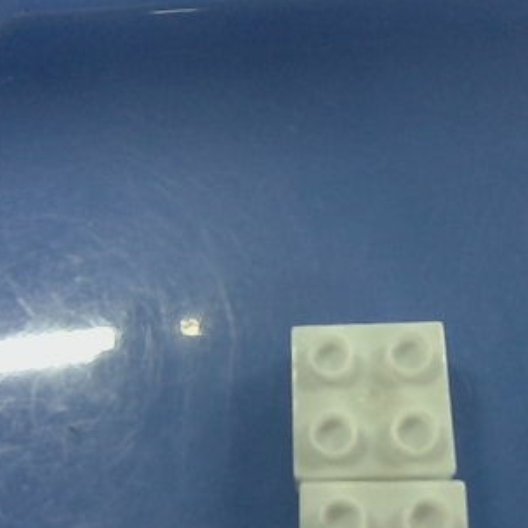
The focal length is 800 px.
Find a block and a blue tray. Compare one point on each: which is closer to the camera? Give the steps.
Block: at (369, 391), depth ≈ 16.4 cm
Blue tray: at (115, 145), depth ≈ 20.9 cm
Compare the depths: 16.4 < 20.9
Closer to the camera: block
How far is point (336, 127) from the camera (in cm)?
21.0
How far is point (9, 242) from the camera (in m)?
0.199
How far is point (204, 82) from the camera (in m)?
0.215
